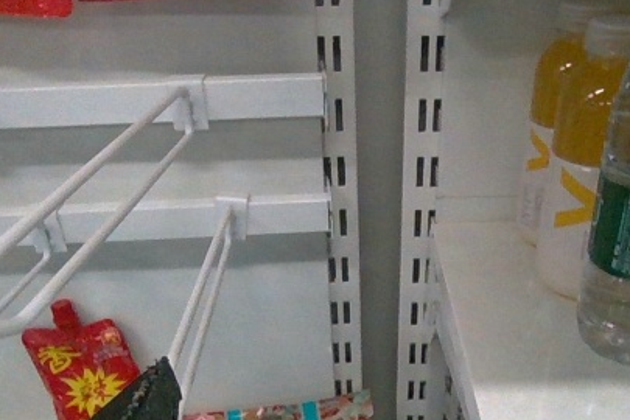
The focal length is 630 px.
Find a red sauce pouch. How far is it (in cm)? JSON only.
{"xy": [83, 360], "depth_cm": 57.7}
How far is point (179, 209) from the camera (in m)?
0.490
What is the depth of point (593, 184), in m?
0.389
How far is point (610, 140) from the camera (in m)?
0.338
